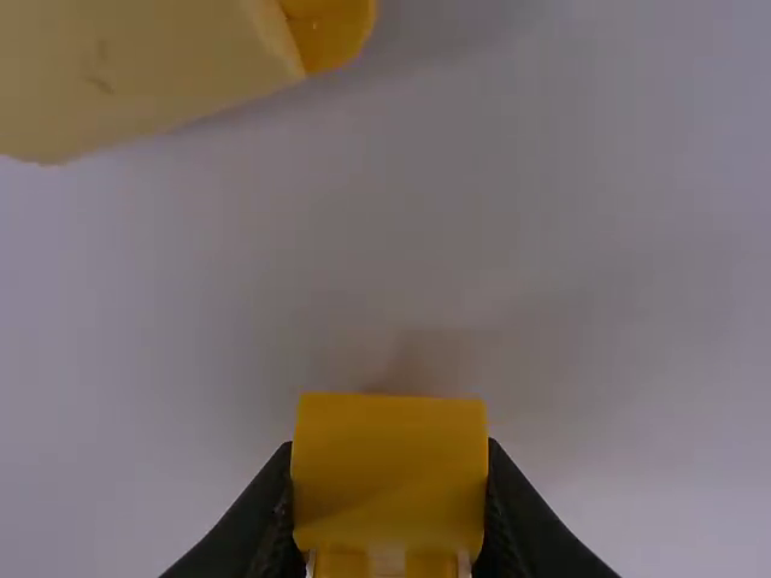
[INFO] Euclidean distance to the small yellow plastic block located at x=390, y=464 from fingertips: 2.0 centimetres.
